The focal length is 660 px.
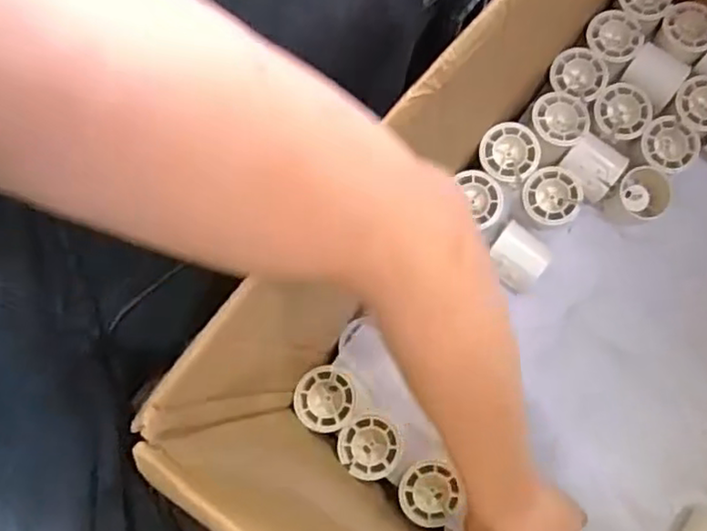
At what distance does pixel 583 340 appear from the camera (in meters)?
0.629

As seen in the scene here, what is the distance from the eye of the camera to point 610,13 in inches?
24.40

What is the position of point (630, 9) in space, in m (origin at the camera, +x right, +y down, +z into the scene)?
(0.276, -0.256, 0.614)

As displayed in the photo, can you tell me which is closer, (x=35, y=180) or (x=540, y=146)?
(x=35, y=180)

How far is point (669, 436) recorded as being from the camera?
600 mm

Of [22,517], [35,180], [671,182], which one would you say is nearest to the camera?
[35,180]

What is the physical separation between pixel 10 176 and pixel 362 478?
0.447 metres

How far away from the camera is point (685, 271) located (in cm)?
62.1

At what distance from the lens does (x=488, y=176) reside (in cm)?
59.1

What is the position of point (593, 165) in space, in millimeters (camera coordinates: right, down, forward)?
(232, -96, 602)

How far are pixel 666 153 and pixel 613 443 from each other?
0.933ft

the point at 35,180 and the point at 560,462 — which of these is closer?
the point at 35,180

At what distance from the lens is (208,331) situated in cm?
32.1

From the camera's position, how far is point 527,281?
60.8cm

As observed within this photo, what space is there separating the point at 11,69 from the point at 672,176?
590 mm

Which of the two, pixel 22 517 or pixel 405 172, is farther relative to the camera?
pixel 22 517

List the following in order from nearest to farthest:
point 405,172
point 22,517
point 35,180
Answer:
point 35,180, point 405,172, point 22,517

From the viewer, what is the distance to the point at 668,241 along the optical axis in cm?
62.2

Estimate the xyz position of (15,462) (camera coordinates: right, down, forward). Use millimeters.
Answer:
(-164, 97, 362)

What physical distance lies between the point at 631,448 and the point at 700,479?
0.221ft

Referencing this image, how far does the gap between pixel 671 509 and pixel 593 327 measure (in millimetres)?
179

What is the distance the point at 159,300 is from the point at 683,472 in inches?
19.17

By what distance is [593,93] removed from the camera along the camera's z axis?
1.981 feet
